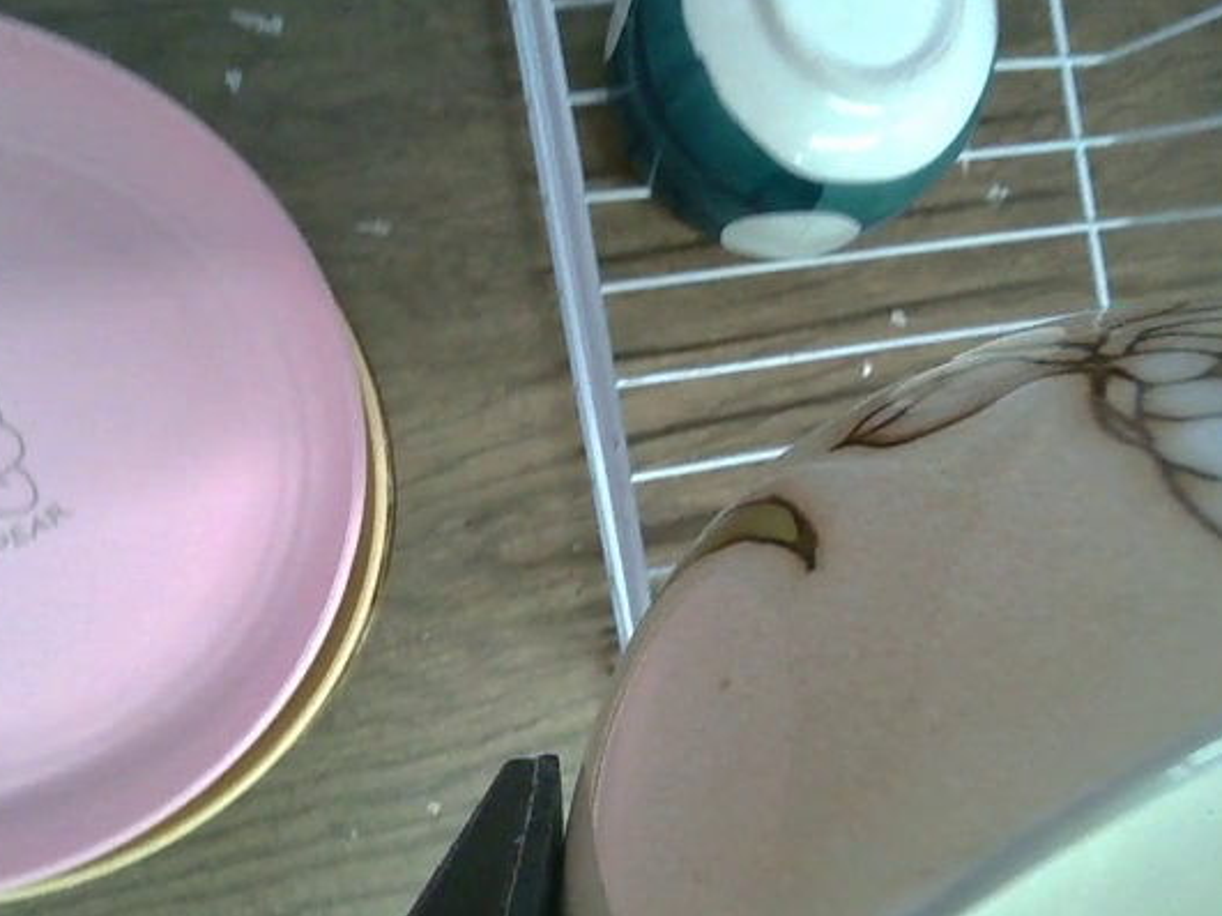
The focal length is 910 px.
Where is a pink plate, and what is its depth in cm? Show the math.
Position in the image: (113, 472)
Edge pixels: (111, 65), (111, 848)
Apparent span = 848 - 65 = 783 px
Real span ~ 18.0 cm
Depth = focal length * real span / apparent span = 910 * 18.0 / 783 = 20.9 cm
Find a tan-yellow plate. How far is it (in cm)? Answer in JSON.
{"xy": [364, 590], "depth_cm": 23.8}
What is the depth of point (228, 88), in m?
0.271
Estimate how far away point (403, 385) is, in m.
0.280
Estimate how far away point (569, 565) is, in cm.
29.1
